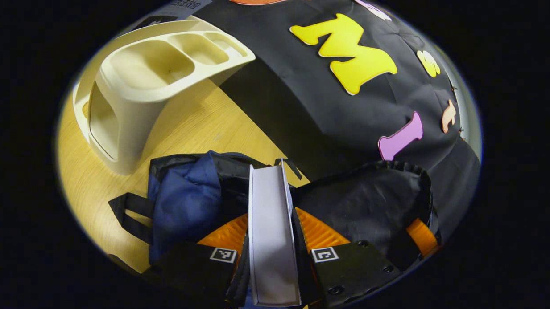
the white-edged book near [271, 202] depth estimate (centimeters) ... 12.3
Euclidean the white-edged book near [271, 202]–the wooden table near [198, 122] (centimeters) ... 26.1
pixel [257, 64] to pixel [325, 125] straight line (centimeters) ... 32.7
pixel [325, 125] or pixel [195, 138] farther away ... pixel [325, 125]
proximity winner the wooden table near [198, 122] vs pixel [251, 254] ... pixel [251, 254]
